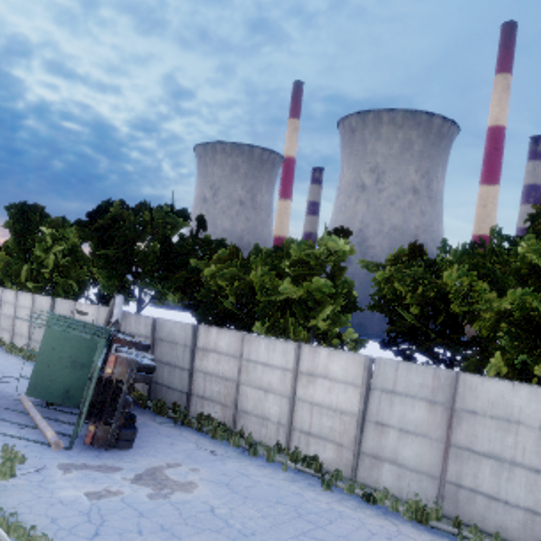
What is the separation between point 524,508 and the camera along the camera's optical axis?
12925 millimetres

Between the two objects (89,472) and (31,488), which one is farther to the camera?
(89,472)

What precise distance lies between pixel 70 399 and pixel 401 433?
12.5 m

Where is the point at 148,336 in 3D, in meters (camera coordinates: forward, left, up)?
(24.85, 5.46, -3.03)

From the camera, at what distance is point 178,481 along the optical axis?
14477 mm

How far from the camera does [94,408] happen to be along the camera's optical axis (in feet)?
52.9

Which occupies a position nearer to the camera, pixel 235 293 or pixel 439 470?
pixel 439 470

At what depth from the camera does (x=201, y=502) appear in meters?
13.2

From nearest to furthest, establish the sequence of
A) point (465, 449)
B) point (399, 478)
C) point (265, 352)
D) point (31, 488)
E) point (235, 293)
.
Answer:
point (31, 488), point (465, 449), point (399, 478), point (265, 352), point (235, 293)

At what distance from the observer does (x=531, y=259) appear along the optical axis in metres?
16.2

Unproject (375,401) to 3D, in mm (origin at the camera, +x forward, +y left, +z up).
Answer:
(16391, -3029, -3905)

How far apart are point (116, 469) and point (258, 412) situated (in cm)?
599

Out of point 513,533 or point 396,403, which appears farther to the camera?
point 396,403

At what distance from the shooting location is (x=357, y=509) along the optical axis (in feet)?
46.0

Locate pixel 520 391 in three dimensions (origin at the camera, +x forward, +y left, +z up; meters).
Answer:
(13.38, -5.86, -2.91)

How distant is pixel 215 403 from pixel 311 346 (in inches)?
208

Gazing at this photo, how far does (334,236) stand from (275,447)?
7.72m

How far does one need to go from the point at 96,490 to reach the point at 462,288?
12996 mm

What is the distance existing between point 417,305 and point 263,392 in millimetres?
6470

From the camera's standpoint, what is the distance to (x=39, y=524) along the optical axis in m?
10.9

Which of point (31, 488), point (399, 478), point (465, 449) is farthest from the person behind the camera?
point (399, 478)

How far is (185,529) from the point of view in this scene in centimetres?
1154

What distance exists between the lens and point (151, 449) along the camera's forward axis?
17.1 metres
